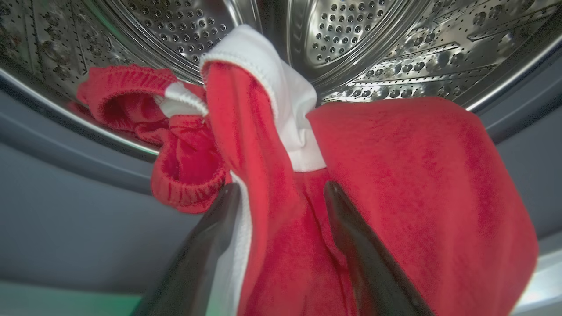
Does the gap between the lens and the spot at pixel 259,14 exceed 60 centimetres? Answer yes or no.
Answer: no
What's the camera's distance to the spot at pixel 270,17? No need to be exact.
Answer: around 0.30 metres
